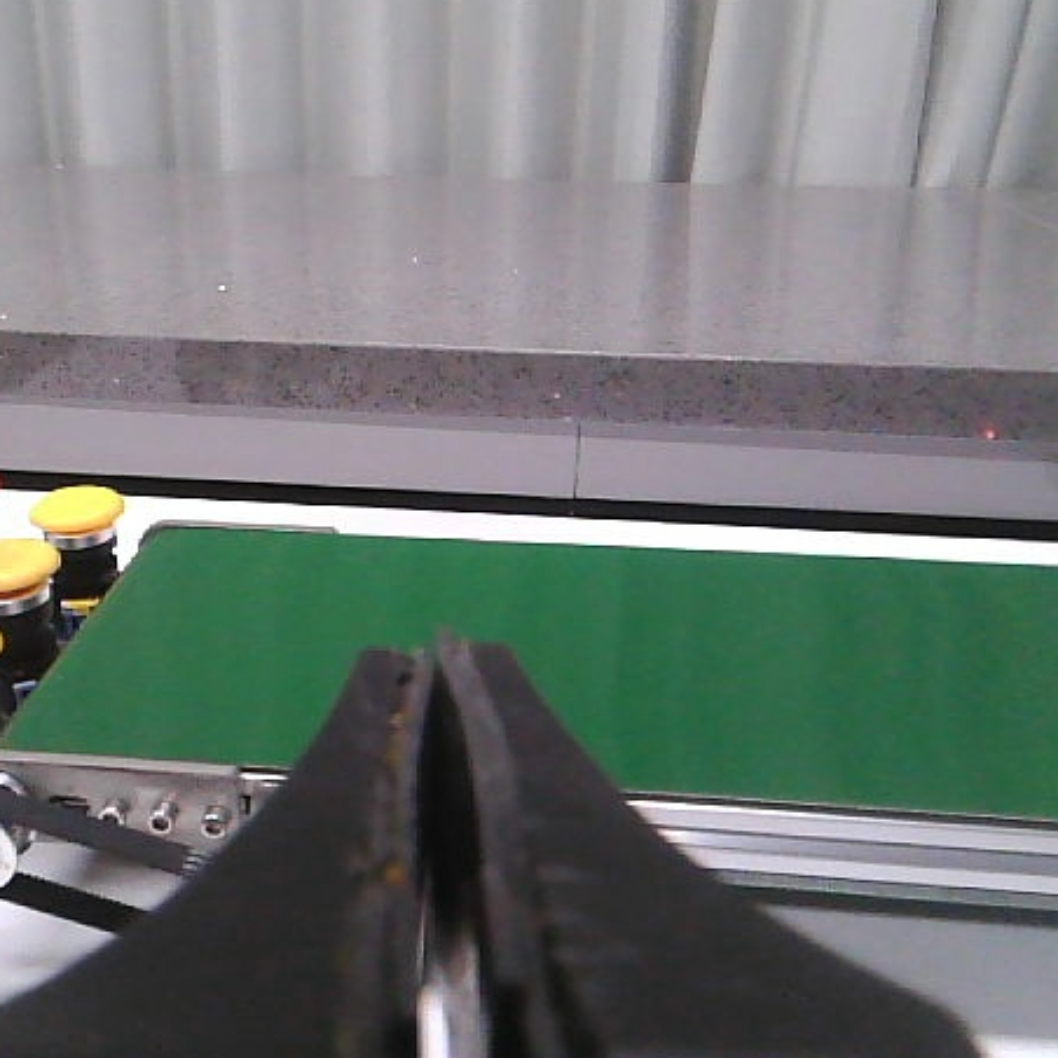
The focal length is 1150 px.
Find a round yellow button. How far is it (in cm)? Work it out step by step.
Position in the image: (73, 511)
Opposite edges: (31, 510), (122, 510)
Span in pixels = 122 - 31 = 91 px
Physical span: about 3.7 cm
Depth = focal length * physical span / span in pixels = 1150 * 3.7 / 91 = 46.8 cm
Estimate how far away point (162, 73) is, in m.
1.244
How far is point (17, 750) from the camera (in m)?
0.322
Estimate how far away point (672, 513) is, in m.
0.638
